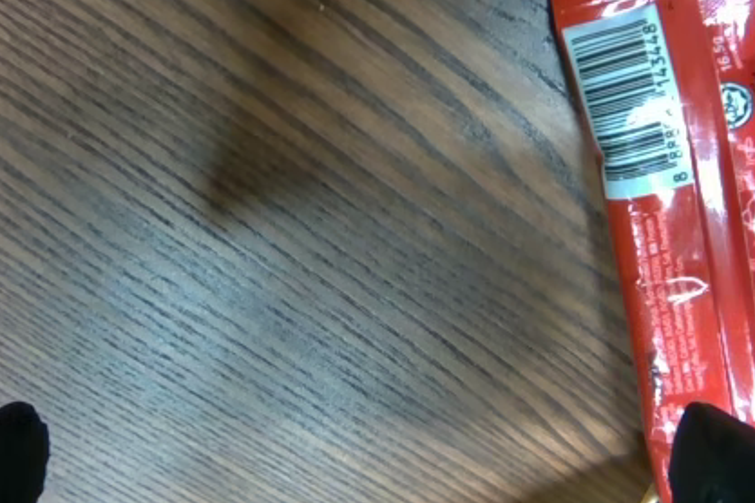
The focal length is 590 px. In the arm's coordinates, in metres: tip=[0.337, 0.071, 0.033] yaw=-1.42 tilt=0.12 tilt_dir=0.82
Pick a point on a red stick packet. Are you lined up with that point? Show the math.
Red stick packet: pixel (659, 9)
Where the gripper would land: (360, 315)
Error right in the picture ~ 0.051 m
Error up in the picture ~ 0.065 m
Picture right, in the arm's axes = (cos(yaw), sin(yaw)) = (cos(-1.42), sin(-1.42)) = (0.150, -0.989)
Picture up, in the arm's axes = (-sin(yaw), cos(yaw)) = (0.989, 0.150)
Move = error right * picture right + error up * picture up = 0.051 * (0.150, -0.989) + 0.065 * (0.989, 0.150) = (0.072, -0.041) m
Goal = tip + move = (0.337, 0.071) + (0.072, -0.041) = (0.409, 0.030) m
Length of the move = sqrt(0.072**2 + (-0.041)**2) = 0.083 m
Lined up (within 0.02 m)? 0.083 >= 0.02, so no
